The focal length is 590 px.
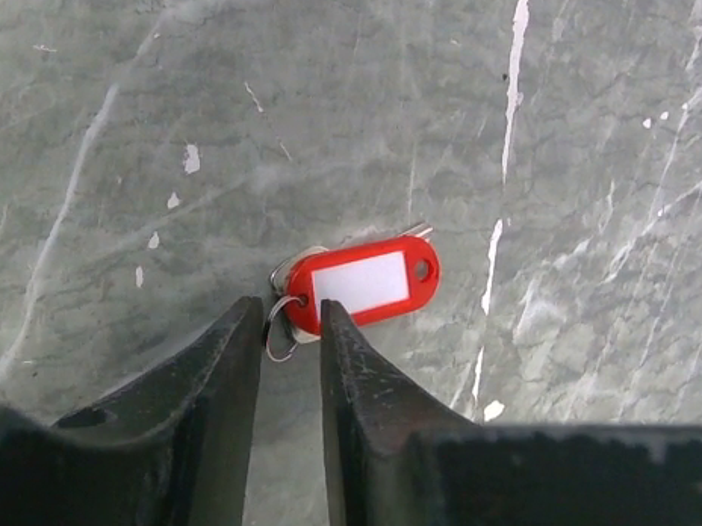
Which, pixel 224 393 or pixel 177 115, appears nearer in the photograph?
pixel 224 393

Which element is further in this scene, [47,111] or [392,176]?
[392,176]

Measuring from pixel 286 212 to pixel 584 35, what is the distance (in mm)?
125

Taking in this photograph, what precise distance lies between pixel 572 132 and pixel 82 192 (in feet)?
0.520

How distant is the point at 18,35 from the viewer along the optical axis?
0.117 meters

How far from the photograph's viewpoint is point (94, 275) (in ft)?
0.432

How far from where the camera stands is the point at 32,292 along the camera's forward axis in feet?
0.411

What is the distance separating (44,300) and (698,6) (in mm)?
252

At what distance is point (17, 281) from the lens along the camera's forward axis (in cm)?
12.4

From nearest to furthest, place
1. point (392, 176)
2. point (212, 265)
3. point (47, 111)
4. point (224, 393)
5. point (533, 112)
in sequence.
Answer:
point (224, 393), point (47, 111), point (212, 265), point (392, 176), point (533, 112)

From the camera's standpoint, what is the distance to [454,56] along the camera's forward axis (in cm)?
17.6

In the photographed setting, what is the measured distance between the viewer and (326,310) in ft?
0.492

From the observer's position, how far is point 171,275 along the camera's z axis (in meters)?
0.141

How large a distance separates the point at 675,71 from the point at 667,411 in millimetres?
137

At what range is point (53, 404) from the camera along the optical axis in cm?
13.1

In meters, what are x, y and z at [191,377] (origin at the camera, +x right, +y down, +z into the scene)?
(-0.025, 0.018, 0.093)

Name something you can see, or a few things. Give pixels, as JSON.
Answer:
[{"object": "keyring", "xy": [363, 284]}]

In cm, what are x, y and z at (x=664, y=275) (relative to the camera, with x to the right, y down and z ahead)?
(12.4, 0.5, 24.2)
